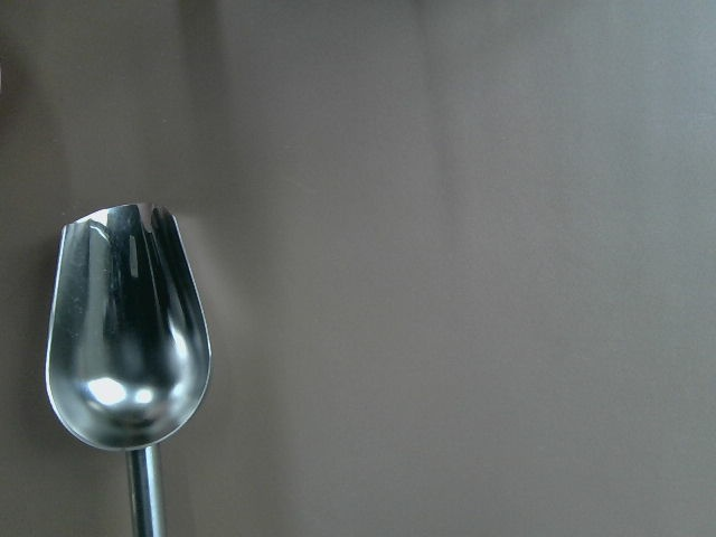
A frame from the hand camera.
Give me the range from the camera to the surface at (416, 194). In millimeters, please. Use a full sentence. The distance between the lens and the surface at (416, 194) is 333 millimeters.
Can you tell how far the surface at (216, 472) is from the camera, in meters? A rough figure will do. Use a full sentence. Looking through the camera, the surface at (216, 472) is about 0.34 meters away.
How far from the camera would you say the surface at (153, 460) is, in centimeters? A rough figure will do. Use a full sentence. The depth of the surface at (153, 460) is 30 centimeters.
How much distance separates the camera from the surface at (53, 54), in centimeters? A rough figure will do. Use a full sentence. Measured from the camera, the surface at (53, 54) is 33 centimeters away.
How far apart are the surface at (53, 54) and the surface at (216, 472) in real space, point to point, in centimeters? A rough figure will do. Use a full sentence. The 3D distance between the surface at (53, 54) and the surface at (216, 472) comes to 29 centimeters.
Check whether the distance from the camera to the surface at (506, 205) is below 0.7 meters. Yes.
